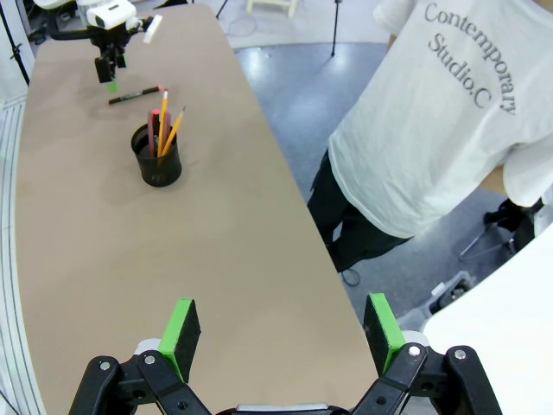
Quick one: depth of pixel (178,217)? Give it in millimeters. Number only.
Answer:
560
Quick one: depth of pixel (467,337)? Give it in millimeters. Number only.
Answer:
547
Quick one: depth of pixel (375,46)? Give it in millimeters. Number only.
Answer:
2514
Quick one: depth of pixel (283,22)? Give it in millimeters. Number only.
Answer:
2429
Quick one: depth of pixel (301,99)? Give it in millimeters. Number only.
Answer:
2025
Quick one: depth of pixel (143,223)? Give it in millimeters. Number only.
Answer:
542
